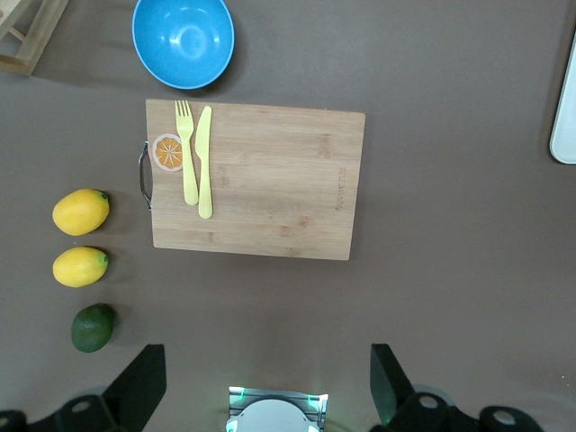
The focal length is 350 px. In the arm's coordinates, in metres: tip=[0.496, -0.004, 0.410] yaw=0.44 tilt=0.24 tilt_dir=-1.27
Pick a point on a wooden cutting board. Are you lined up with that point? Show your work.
Wooden cutting board: at (284, 164)
Where the gripper would land: (292, 177)
Gap right in the image ~ -0.011 m
Gap up in the image ~ 0.022 m
Image right, in the arm's axes = (cos(yaw), sin(yaw)) = (cos(0.44), sin(0.44)) = (0.905, 0.426)
Image up, in the arm's axes = (-sin(yaw), cos(yaw)) = (-0.426, 0.905)
Move = gap right * image right + gap up * image up = -0.011 * (0.905, 0.426) + 0.022 * (-0.426, 0.905) = (-0.019, 0.015) m
Goal = tip + move = (0.496, -0.004) + (-0.019, 0.015) = (0.477, 0.011) m
Distance to move = sqrt((-0.019)**2 + 0.015**2) = 0.024 m
Lined up (within 0.02 m)? 0.024 >= 0.02, so no
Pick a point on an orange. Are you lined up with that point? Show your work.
Orange: at (166, 148)
Where the gripper would land: (292, 177)
Gap right in the image ~ -0.189 m
Gap up in the image ~ 0.051 m
Image right, in the arm's axes = (cos(yaw), sin(yaw)) = (cos(0.44), sin(0.44)) = (0.905, 0.426)
Image up, in the arm's axes = (-sin(yaw), cos(yaw)) = (-0.426, 0.905)
Move = gap right * image right + gap up * image up = -0.189 * (0.905, 0.426) + 0.051 * (-0.426, 0.905) = (-0.193, -0.034) m
Goal = tip + move = (0.496, -0.004) + (-0.193, -0.034) = (0.303, -0.038) m
Distance to move = sqrt((-0.193)**2 + (-0.034)**2) = 0.196 m
Lined up (within 0.02 m)? 0.196 >= 0.02, so no
